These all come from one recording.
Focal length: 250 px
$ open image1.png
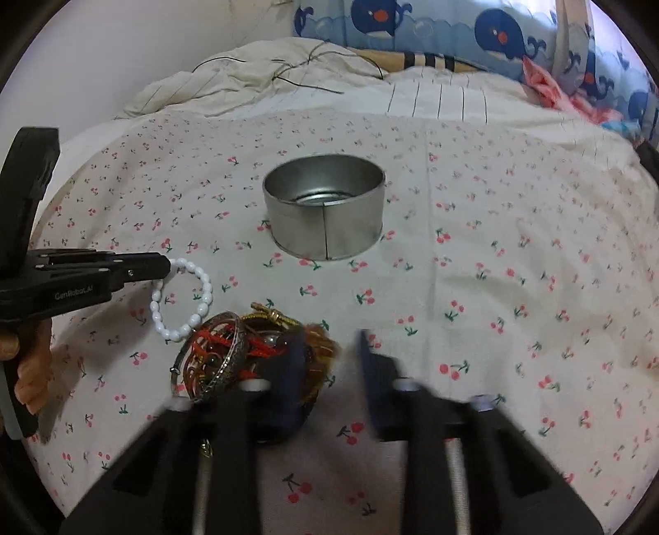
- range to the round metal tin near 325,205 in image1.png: 15.9 cm
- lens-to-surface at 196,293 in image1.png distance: 17.9 cm
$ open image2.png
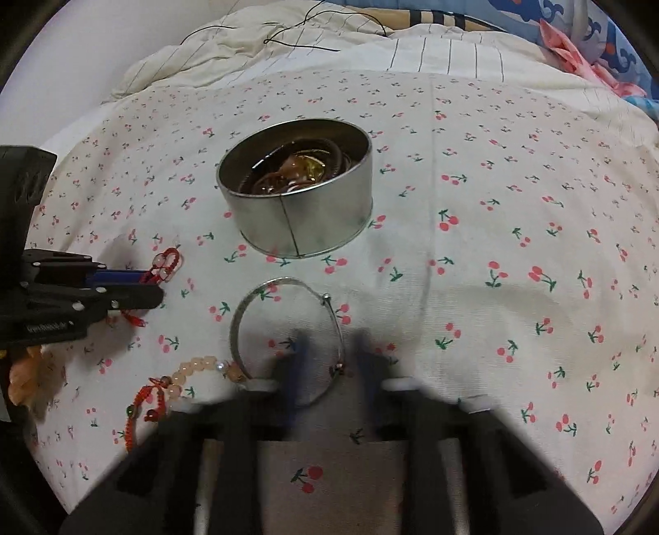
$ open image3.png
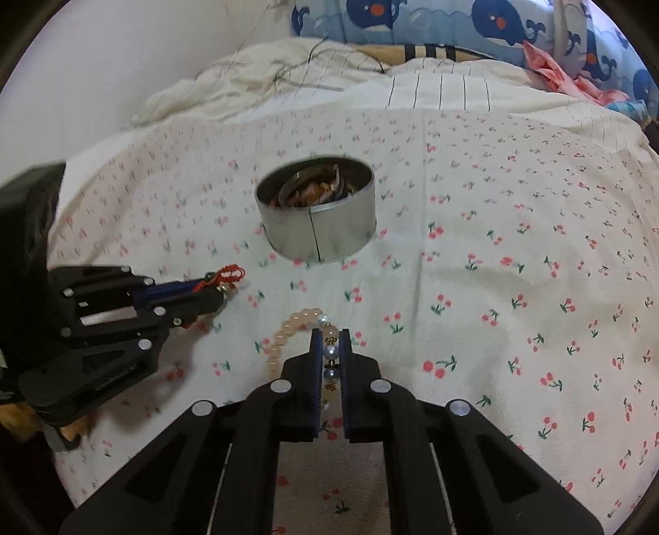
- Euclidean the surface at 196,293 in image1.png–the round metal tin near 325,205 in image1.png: 11.9 cm
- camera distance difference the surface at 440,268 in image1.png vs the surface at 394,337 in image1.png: 2.3 cm
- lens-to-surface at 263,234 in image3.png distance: 22.6 cm
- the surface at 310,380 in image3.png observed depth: 8.4 cm
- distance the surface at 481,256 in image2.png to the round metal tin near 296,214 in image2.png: 10.1 cm
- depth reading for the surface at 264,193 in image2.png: 16.4 cm
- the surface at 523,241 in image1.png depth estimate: 16.9 cm
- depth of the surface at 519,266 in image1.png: 15.5 cm
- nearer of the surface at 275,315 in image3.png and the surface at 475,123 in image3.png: the surface at 275,315 in image3.png
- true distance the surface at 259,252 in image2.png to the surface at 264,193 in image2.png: 4.3 cm
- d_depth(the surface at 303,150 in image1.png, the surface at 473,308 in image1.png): 17.8 cm
